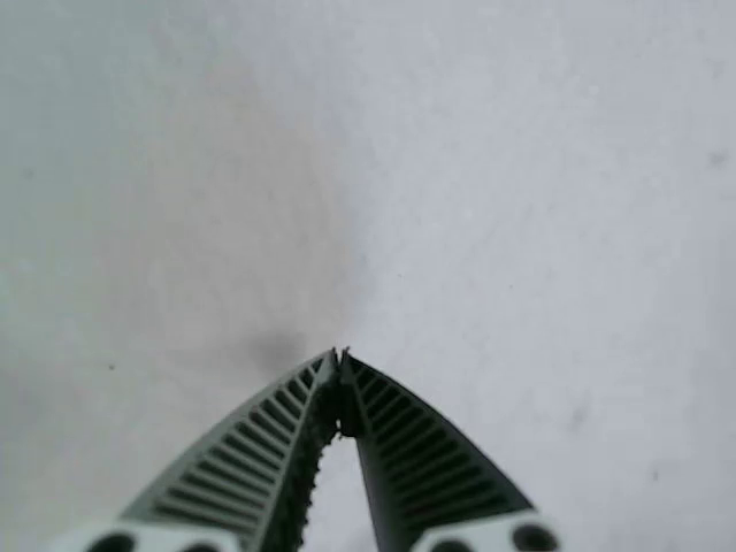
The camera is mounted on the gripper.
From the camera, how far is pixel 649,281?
0.138 metres.
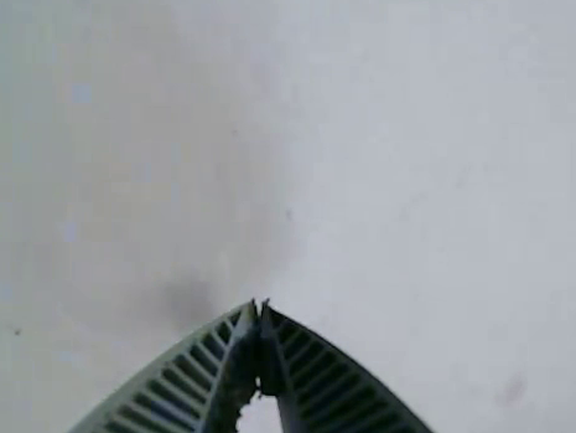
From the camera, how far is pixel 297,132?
0.128 metres.
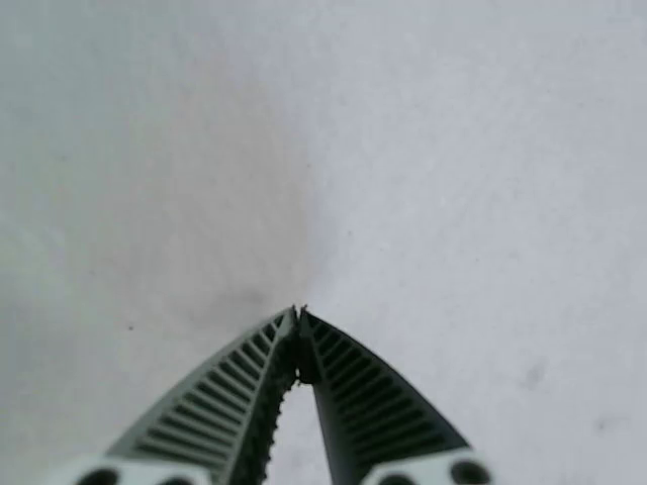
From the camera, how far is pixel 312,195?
0.127 metres.
